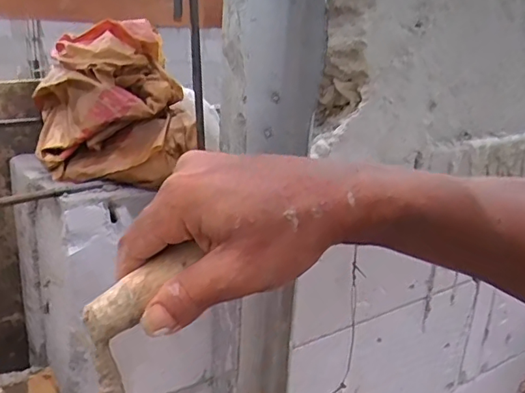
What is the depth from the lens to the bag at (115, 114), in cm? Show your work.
Opposite edges: (137, 19), (138, 186)
Real size across the line of sight ≈ 13.4 cm
Size in pixels = √((138 − 137)² + (186 − 19)²) = 167 px
Focal length ≈ 520 px
Distance = focal length × real size / size in pixels = 520 × 13.4 / 167 = 41.7 cm
